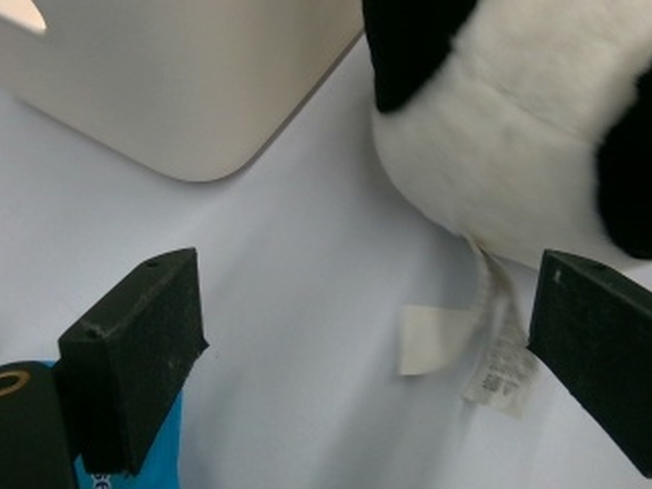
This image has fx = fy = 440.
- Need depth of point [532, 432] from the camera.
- The estimated depth of point [532, 432] from the camera is 17.2 cm.
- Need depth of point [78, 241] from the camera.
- The estimated depth of point [78, 241] from the camera is 21.3 cm.
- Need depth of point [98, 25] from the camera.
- The estimated depth of point [98, 25] from the camera is 14.2 cm.
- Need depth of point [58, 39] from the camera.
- The estimated depth of point [58, 39] from the camera is 16.2 cm.
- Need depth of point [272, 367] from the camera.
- The estimated depth of point [272, 367] from the camera is 18.5 cm.
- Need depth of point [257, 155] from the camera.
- The estimated depth of point [257, 155] from the camera is 23.6 cm.
